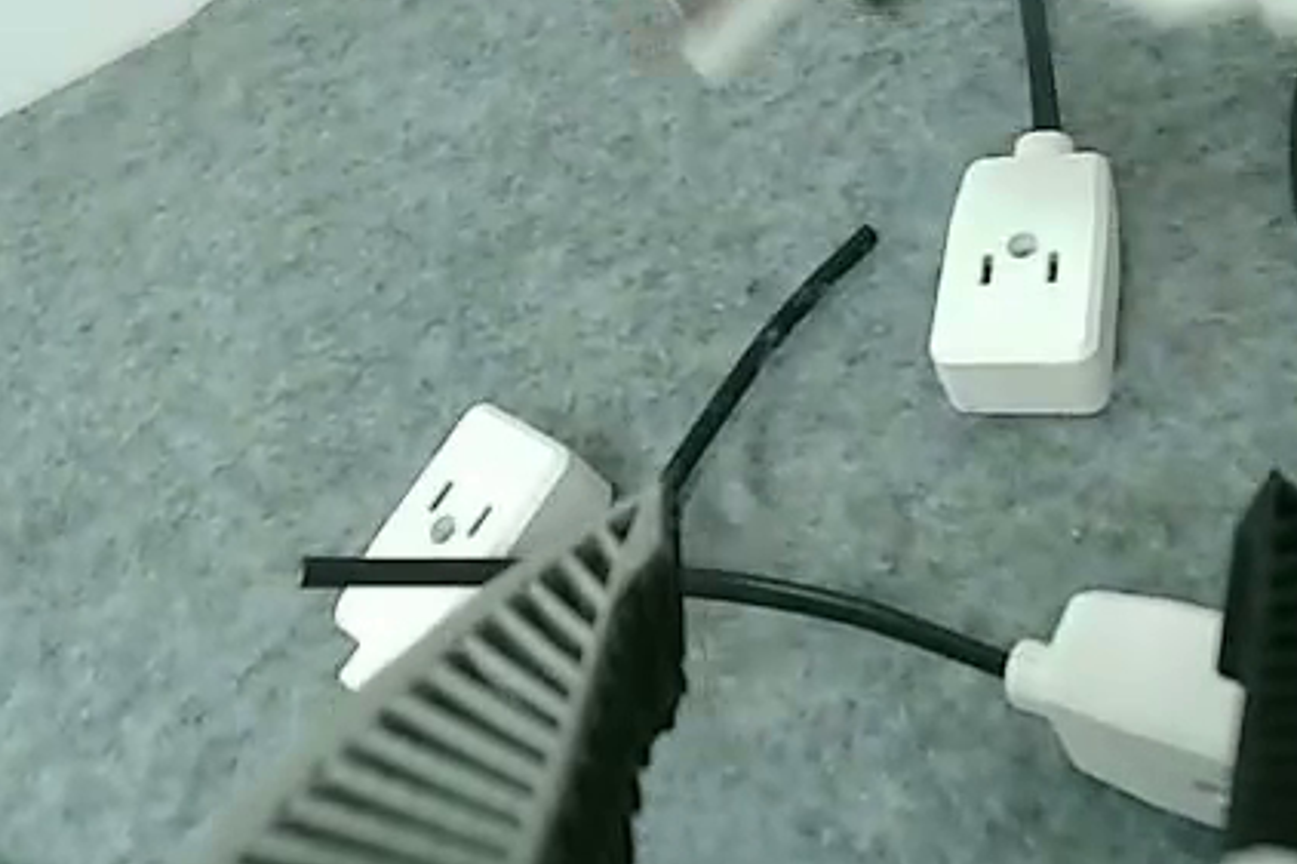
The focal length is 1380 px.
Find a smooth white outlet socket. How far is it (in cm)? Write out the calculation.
Position in the image: (1028, 278)
Edge pixels: (942, 272), (1117, 272)
Size in pixels = 1117 - 942 = 175 px
Actual size ≈ 3.1 cm
Distance from the camera = focal length × actual size / size in pixels = 1380 × 3.1 / 175 = 24.4 cm
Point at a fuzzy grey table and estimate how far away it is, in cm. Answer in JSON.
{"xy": [216, 244], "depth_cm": 37.3}
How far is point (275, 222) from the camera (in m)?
0.369
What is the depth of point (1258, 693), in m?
0.094
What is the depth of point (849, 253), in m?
0.288
